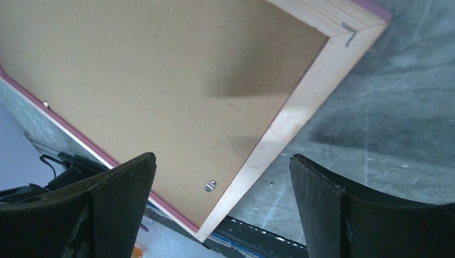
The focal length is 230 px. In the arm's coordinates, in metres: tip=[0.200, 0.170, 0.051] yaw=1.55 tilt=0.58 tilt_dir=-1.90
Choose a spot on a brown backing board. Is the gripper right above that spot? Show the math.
Brown backing board: at (168, 75)
Where the gripper would land: (251, 125)
Error right in the image ~ -0.076 m
Error up in the image ~ 0.021 m
Image right, in the arm's axes = (cos(yaw), sin(yaw)) = (cos(1.55), sin(1.55)) = (0.021, 1.000)
Image up, in the arm's axes = (-sin(yaw), cos(yaw)) = (-1.000, 0.021)
Move = error right * image right + error up * image up = -0.076 * (0.021, 1.000) + 0.021 * (-1.000, 0.021) = (-0.023, -0.076) m
Goal = tip + move = (0.200, 0.170) + (-0.023, -0.076) = (0.177, 0.094) m
Distance to move = sqrt((-0.023)**2 + (-0.076)**2) = 0.079 m
Lined up (within 0.02 m)? 0.079 >= 0.02, so no
